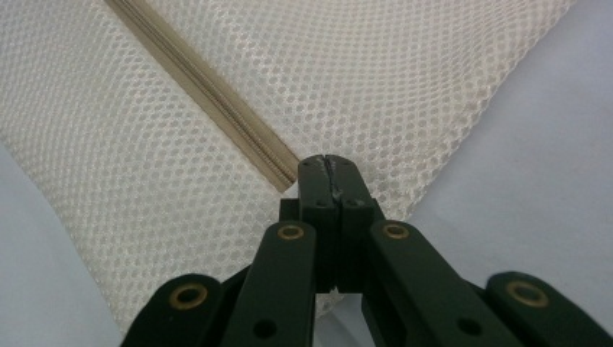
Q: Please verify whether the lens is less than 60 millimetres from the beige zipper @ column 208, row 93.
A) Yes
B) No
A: B
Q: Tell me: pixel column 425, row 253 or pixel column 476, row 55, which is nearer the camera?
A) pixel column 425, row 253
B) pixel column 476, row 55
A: A
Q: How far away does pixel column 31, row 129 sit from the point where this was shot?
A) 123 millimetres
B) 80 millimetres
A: A
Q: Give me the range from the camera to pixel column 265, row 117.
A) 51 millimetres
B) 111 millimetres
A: B
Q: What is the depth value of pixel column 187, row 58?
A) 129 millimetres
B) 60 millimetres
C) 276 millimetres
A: A
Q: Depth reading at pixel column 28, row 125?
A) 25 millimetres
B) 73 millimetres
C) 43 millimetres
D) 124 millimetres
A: D
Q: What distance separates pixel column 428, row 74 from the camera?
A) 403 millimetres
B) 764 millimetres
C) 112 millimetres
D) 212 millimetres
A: C
